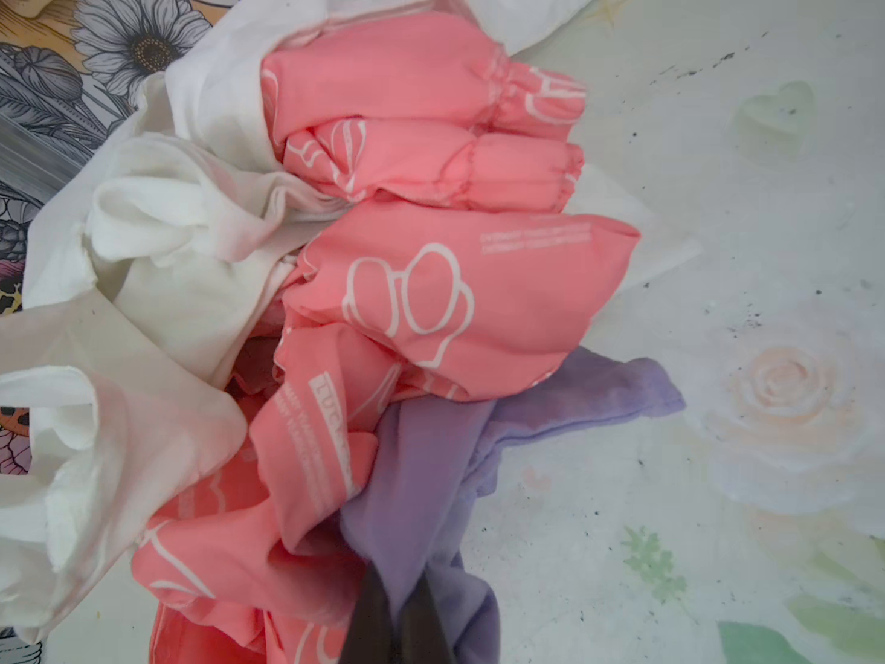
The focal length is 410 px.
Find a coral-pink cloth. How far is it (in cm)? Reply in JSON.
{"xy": [388, 99], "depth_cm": 13.3}
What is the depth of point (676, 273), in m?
0.240
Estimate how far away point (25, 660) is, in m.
0.360
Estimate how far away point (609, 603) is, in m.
0.213
